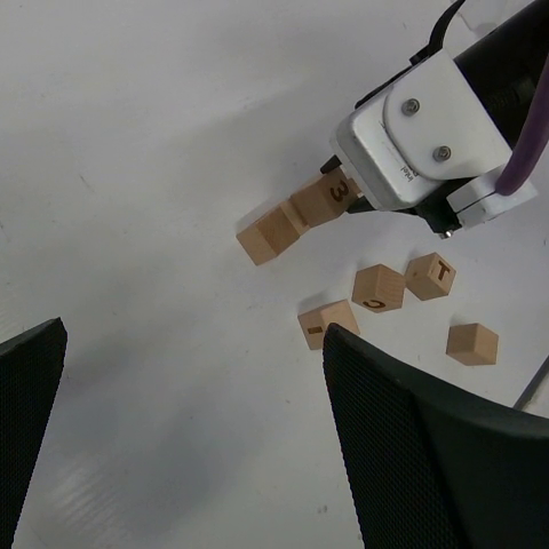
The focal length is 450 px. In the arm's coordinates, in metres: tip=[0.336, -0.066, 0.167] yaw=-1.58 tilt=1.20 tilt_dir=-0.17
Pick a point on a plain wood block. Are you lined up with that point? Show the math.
Plain wood block: pixel (470, 343)
Going straight down, the gripper lands at: (105, 366)
Gap right in the picture: about 0.324 m
Gap up in the picture: about 0.033 m
Picture right, in the arm's axes = (cos(yaw), sin(yaw)) = (cos(-1.58), sin(-1.58)) = (-0.009, -1.000)
Picture up, in the arm's axes = (-sin(yaw), cos(yaw)) = (1.000, -0.009)
Move = gap right * picture right + gap up * picture up = 0.324 * (-0.009, -1.000) + 0.033 * (1.000, -0.009) = (0.030, -0.324) m
Goal = tip + move = (0.336, -0.066) + (0.030, -0.324) = (0.366, -0.390) m
Distance to move = sqrt(0.030^2 + (-0.324)^2) = 0.325 m
Lined up (within 0.02 m)? 0.325 >= 0.02, so no
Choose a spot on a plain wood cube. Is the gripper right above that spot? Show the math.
Plain wood cube: pixel (379, 286)
Going straight down, the gripper lands at: (105, 366)
Gap right in the picture: about 0.214 m
Gap up in the picture: about 0.072 m
Picture right, in the arm's axes = (cos(yaw), sin(yaw)) = (cos(-1.58), sin(-1.58)) = (-0.009, -1.000)
Picture up, in the arm's axes = (-sin(yaw), cos(yaw)) = (1.000, -0.009)
Move = gap right * picture right + gap up * picture up = 0.214 * (-0.009, -1.000) + 0.072 * (1.000, -0.009) = (0.070, -0.215) m
Goal = tip + move = (0.336, -0.066) + (0.070, -0.215) = (0.406, -0.281) m
Distance to move = sqrt(0.070^2 + (-0.215)^2) = 0.226 m
Lined up (within 0.02 m)? 0.226 >= 0.02, so no
